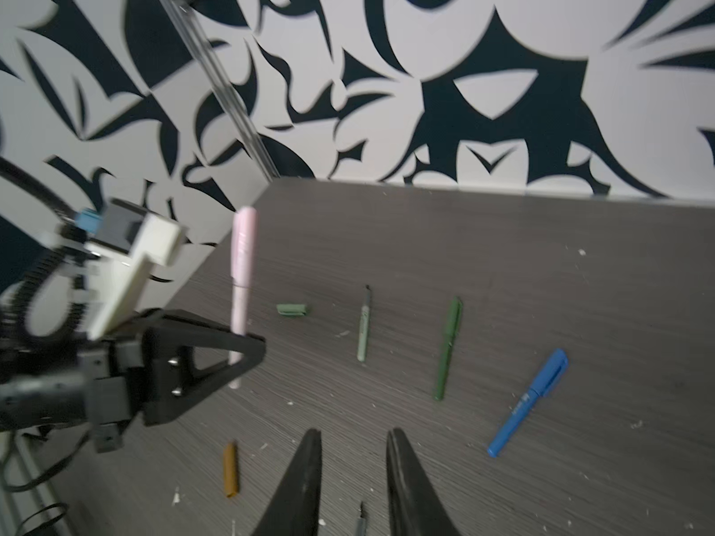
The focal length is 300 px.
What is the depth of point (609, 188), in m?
0.485
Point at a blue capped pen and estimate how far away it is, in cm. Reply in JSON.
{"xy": [529, 401], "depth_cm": 32.6}
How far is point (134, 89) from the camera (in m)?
0.595
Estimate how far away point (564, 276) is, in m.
0.409
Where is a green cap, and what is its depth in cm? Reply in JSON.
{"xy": [292, 309], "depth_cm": 51.4}
